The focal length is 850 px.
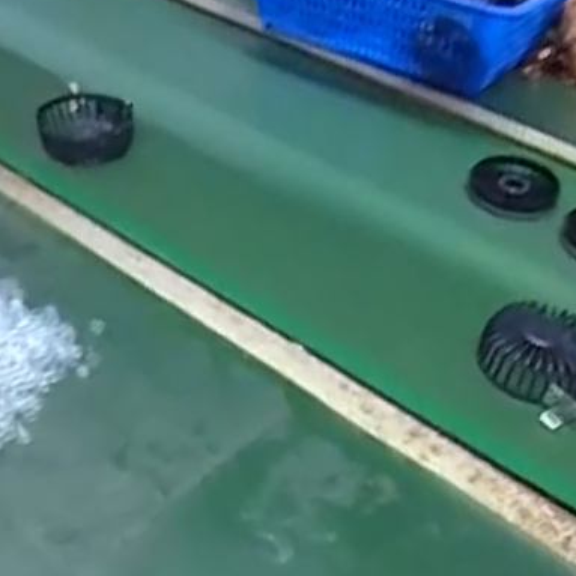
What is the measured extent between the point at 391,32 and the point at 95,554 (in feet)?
2.287

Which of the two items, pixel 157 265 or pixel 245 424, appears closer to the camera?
pixel 245 424

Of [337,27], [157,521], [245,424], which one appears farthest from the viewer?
[337,27]

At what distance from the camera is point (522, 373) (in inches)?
23.92

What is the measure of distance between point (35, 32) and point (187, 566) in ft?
3.261

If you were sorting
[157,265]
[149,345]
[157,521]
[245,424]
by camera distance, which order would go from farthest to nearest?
[157,265]
[149,345]
[245,424]
[157,521]

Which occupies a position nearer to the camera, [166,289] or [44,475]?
[44,475]

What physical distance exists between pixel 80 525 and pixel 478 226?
460 millimetres

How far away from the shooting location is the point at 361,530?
501 mm

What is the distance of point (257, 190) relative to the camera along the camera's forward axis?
83.1 cm

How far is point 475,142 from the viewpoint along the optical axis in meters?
0.863

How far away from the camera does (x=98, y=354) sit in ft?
1.982

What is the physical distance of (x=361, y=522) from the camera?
0.505 meters

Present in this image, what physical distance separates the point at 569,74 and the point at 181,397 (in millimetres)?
673

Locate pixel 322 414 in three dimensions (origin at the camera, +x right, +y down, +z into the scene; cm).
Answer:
(2.4, 8.6, 57.3)

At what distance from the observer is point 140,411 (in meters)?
0.568

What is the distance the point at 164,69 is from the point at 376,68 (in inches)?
12.36

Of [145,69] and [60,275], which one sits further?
[145,69]

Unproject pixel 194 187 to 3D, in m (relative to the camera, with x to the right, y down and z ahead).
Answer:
(-0.088, -0.095, 0.818)

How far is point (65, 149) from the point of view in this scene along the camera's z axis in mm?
795

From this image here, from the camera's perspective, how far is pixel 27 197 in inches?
29.31

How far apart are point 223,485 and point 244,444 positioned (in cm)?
3.6

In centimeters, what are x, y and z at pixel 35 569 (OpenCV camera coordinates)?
(-14.3, 16.0, 47.6)
